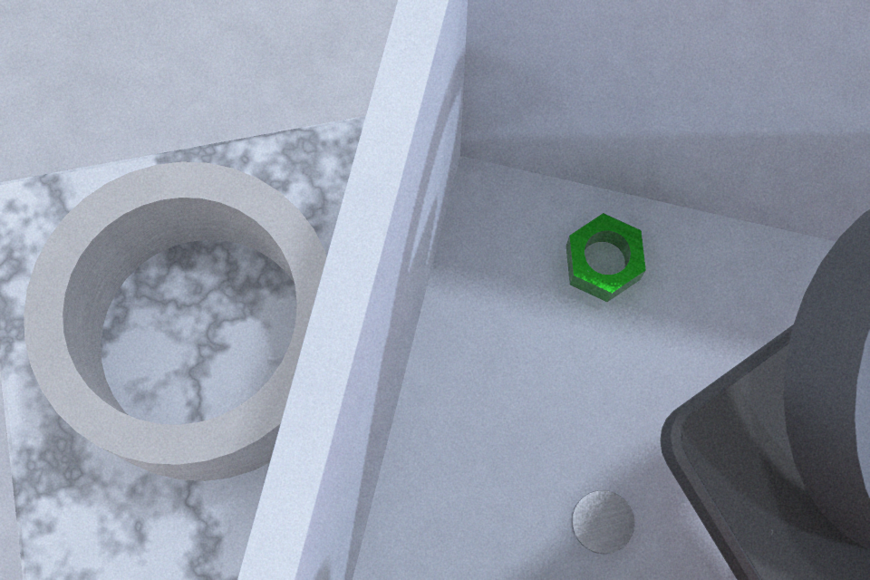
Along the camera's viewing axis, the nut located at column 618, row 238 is 45 cm out.
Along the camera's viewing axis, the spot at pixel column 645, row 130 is 41 cm out.
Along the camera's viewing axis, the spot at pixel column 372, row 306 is 30 cm out.
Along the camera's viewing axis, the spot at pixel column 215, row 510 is 44 cm out.
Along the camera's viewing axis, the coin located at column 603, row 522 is 43 cm out.
